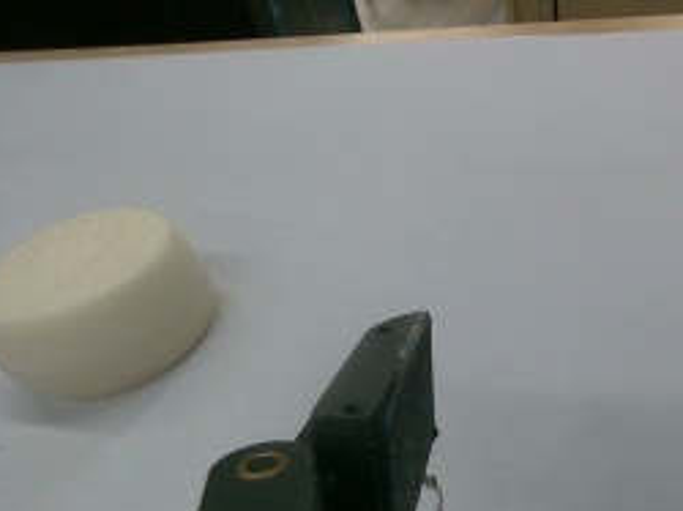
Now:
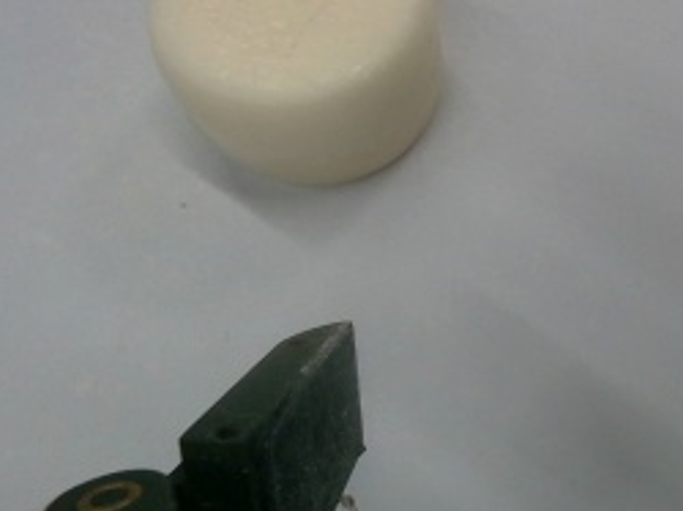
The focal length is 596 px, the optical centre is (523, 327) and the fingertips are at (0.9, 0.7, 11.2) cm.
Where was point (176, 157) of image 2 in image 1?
out of view
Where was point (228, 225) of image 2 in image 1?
[40, 445]
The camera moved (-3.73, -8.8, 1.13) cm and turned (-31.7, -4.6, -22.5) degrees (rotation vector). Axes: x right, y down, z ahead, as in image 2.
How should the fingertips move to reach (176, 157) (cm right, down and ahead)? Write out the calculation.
Match in image 1: out of view, so can't triangulate
Estimated depth ≈ 15.6 cm
Right of the camera = (x − centre x) × depth ÷ focal length = (176 − 523) × 15.6 ÷ 596 = -9.1 cm
Down from the camera = (y − centre y) × depth ÷ focal length = (157 − 327) × 15.6 ÷ 596 = -4.4 cm
Offset = (right, down, depth) − fingertips = (-9.1, -4.4, 15.6) − (0.9, 0.7, 11.2) = (-10.0, -5.1, 4.4) cm
Would the fingertips close on that exact spot? no
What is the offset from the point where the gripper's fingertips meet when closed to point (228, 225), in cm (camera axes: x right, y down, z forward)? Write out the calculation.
Match in image 1: (40, 445)
Lens distortion: small
Without the rotation = (40, 445) rotated by (31.7, 4.6, 22.5) degrees = (115, -92)
Parallax in y = -92 − 225 = -317 px
Pixels from centre = -92 − 327 = -419 px
Depth = (focal length × move down − pixels from centre × move ahead) ÷ parallax = (596 × (-8.8) − (-419) × 1.13) ÷ (-317) = (-5244.8 − (-473.47)) ÷ (-317) = -4771.33 ÷ (-317) = 15.1 cm
Right of the camera = (x − centre x) × depth ÷ focal length = (228 − 523) × 15.1 ÷ 596 = -7.5 cm
Down from the camera = (y − centre y) × depth ÷ focal length = (225 − 327) × 15.1 ÷ 596 = -2.6 cm
Offset = (right, down, depth) − fingertips = (-7.5, -2.6, 15.1) − (0.9, 0.7, 11.2) = (-8.4, -3.3, 3.9) cm
Would the fingertips close on that exact spot? no
